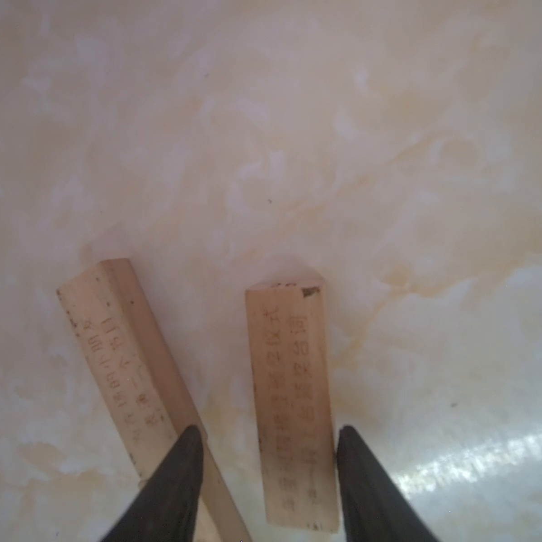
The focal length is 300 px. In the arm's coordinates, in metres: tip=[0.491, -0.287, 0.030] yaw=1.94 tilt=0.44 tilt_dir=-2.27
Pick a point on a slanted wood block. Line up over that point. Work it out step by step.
Slanted wood block: pixel (291, 408)
Where the gripper would land: (270, 440)
Error right in the picture ≈ 0.007 m
Error up in the picture ≈ 0.012 m
Picture right, in the arm's axes = (cos(yaw), sin(yaw)) = (cos(1.94), sin(1.94)) = (-0.361, 0.933)
Picture up, in the arm's axes = (-sin(yaw), cos(yaw)) = (-0.933, -0.361)
Move = error right × picture right + error up × picture up = 0.007 × (-0.361, 0.933) + 0.012 × (-0.933, -0.361) = (-0.014, 0.002) m
New position = tip + move = (0.491, -0.287) + (-0.014, 0.002) = (0.477, -0.285) m
Distance to move = √((-0.014)² + 0.002²) = 0.014 m
Already lined up (within 0.02 m)? 0.014 < 0.02, so yes
